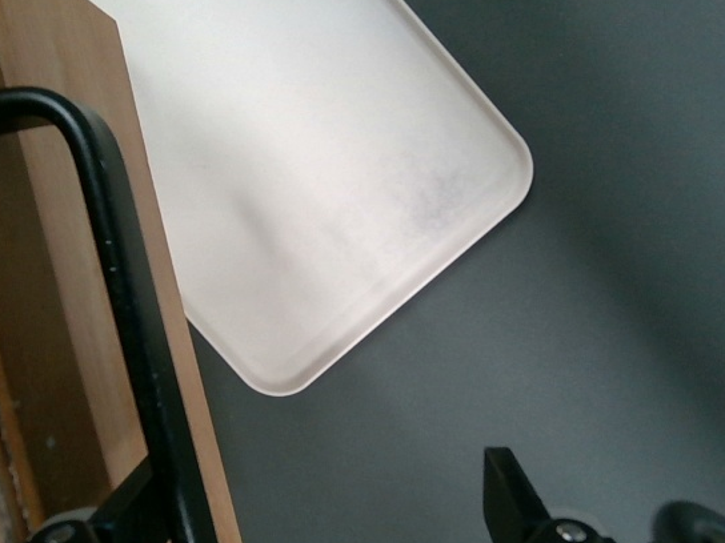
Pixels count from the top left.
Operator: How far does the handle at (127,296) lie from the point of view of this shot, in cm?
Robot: 11.8 cm, roughly.
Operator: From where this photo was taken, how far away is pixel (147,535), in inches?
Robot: Roughly 4.6 in.
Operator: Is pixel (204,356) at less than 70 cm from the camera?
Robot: yes
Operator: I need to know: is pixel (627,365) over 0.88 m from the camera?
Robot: no
